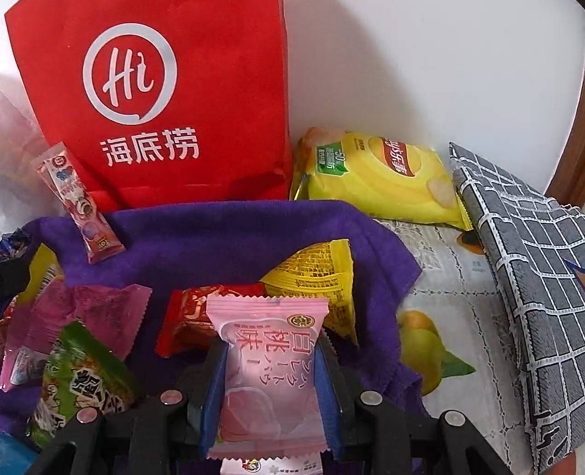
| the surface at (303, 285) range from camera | 0.155m |
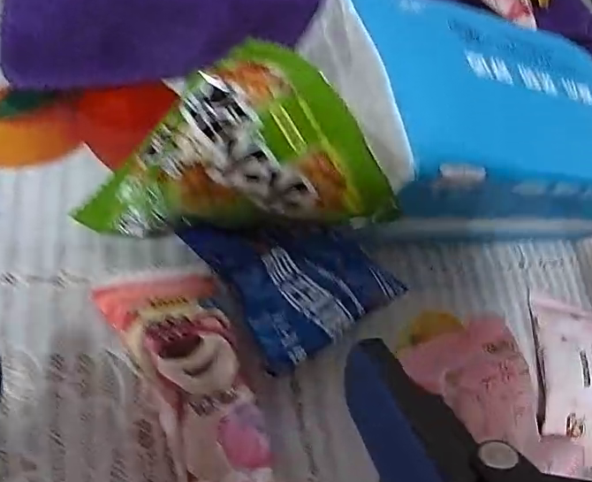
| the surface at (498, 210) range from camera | 0.187m |
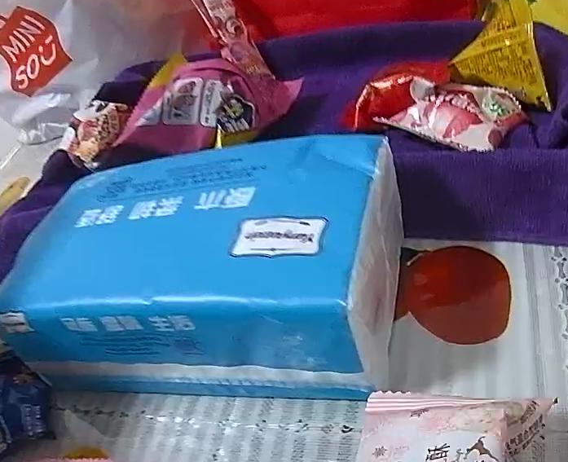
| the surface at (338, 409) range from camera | 0.160m |
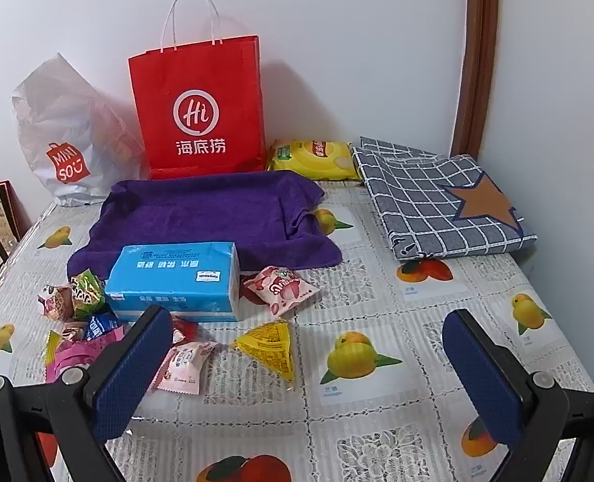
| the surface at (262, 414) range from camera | 0.263m |
